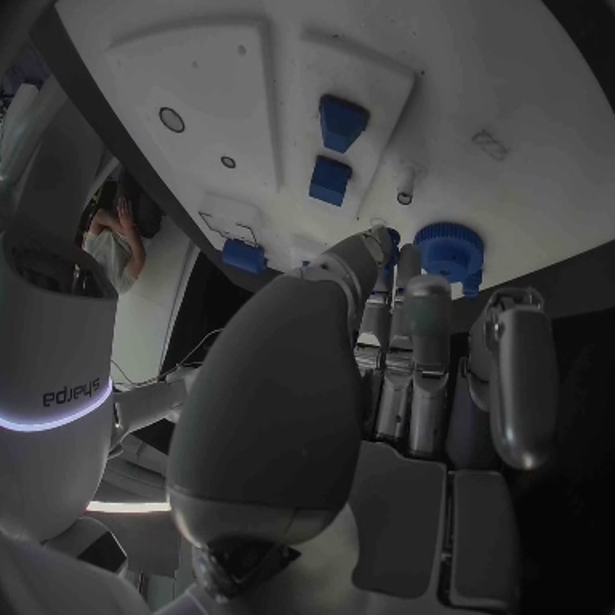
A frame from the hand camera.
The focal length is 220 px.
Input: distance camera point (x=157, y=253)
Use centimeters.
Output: That's 164.8cm.
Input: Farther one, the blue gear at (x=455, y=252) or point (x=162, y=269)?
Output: That would be point (x=162, y=269).
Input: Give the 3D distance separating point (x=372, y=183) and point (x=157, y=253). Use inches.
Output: Looks like 81.5in.
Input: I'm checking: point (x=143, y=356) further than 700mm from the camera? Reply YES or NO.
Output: YES
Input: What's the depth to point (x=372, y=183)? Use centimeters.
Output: About 12.9cm from the camera.
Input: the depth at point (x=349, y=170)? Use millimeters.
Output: 114mm, roughly.
